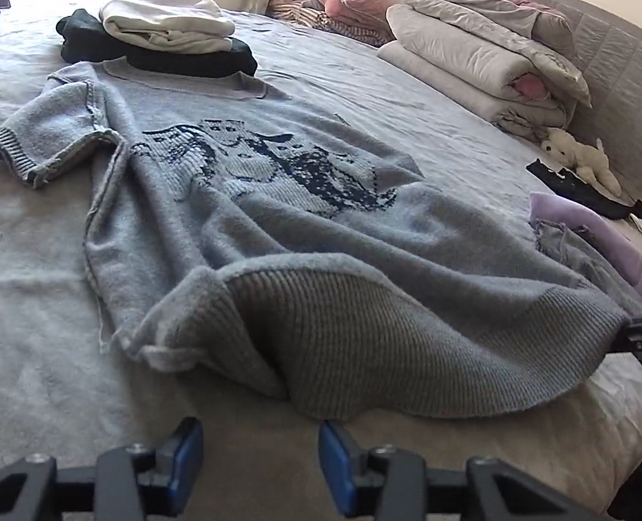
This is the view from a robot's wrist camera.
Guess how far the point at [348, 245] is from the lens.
27.5 cm
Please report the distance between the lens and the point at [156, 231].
23.4 cm
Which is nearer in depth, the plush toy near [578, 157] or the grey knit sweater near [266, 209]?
the grey knit sweater
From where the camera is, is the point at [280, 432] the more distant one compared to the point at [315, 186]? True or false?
false
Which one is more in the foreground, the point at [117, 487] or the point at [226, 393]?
the point at [117, 487]
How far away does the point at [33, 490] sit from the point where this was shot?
6.4 cm
